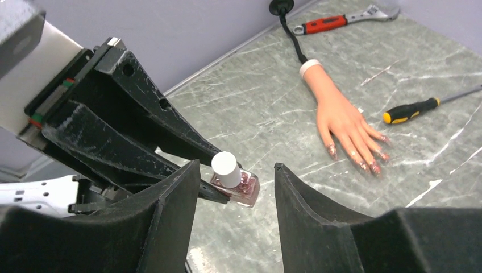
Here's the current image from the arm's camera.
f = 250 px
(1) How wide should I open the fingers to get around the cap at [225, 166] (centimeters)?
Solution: 1.4 centimeters
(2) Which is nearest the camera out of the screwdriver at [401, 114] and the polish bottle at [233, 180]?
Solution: The polish bottle
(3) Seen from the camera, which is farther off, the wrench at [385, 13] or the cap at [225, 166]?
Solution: The wrench
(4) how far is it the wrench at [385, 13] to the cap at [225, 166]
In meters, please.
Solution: 0.649 meters
